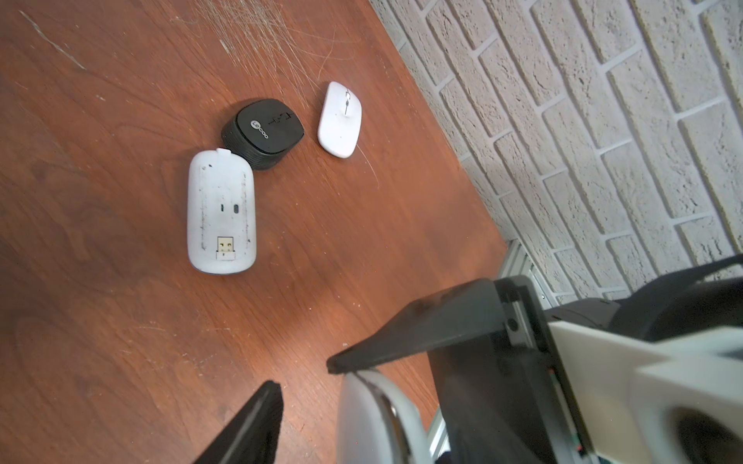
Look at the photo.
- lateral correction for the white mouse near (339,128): Left.
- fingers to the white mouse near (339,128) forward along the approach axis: 12 in.
